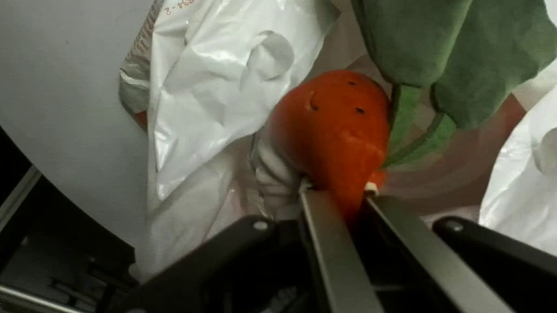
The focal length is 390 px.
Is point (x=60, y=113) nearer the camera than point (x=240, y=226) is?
no
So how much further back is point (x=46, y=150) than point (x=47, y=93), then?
That's about 7.9 centimeters.
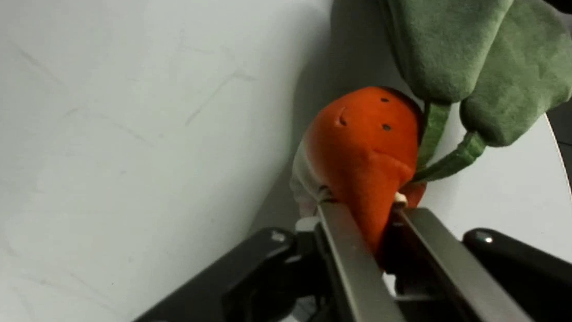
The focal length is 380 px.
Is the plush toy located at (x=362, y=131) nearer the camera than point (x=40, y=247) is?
yes
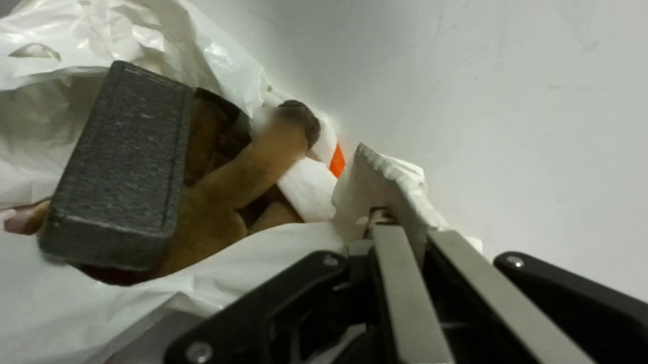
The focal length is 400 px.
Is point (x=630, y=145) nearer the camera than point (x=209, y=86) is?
yes
